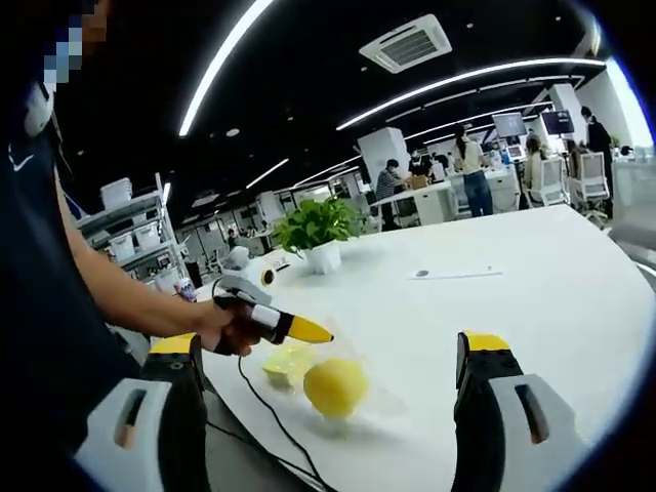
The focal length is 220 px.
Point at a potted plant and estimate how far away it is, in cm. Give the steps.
Pixel: (318, 224)
Endpoints: (302, 251), (347, 206)
Size in the image = √((347 − 302)² + (251 − 206)²) = 64 px
Real size ≈ 27.3 cm
Distance = focal length × real size / size in the image = 220 × 27.3 / 64 = 93.8 cm
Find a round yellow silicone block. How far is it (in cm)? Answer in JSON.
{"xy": [335, 384], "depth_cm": 19.9}
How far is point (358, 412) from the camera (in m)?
0.246
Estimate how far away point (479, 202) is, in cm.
218.4
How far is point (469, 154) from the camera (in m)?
2.055
